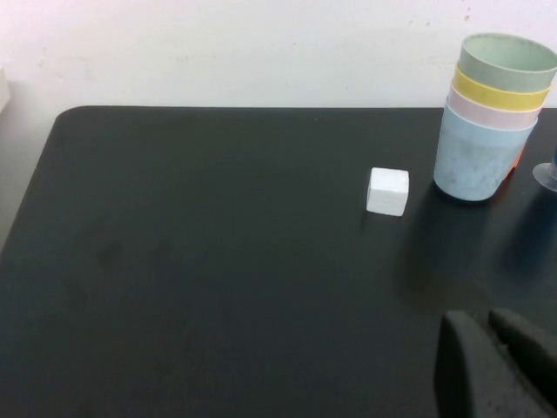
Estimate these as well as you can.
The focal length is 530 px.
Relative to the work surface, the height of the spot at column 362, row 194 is 0.0 cm.
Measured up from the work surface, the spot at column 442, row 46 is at 7.7 cm.
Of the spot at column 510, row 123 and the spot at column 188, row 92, the spot at column 188, row 92 is lower.
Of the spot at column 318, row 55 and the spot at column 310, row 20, the spot at column 310, row 20 is higher.
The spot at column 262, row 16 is 10.7 cm above the work surface.
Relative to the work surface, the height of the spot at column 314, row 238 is 0.0 cm.
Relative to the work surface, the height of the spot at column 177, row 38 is 8.0 cm.
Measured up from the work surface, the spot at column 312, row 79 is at 3.4 cm.
